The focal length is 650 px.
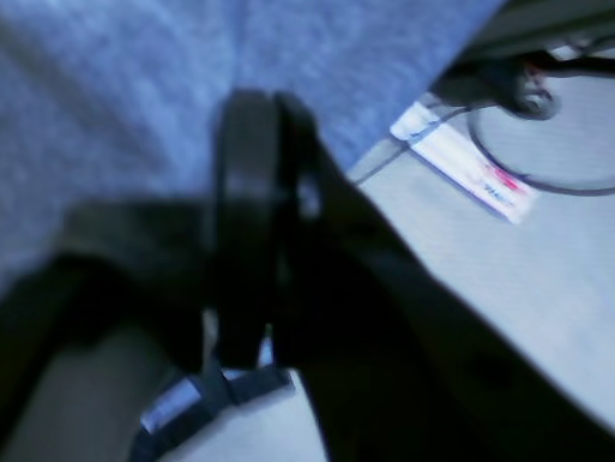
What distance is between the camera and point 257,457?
4.015 ft

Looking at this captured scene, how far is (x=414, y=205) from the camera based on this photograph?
4.026ft

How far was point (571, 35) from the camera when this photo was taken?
1.227 ft

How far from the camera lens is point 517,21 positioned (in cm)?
39.0
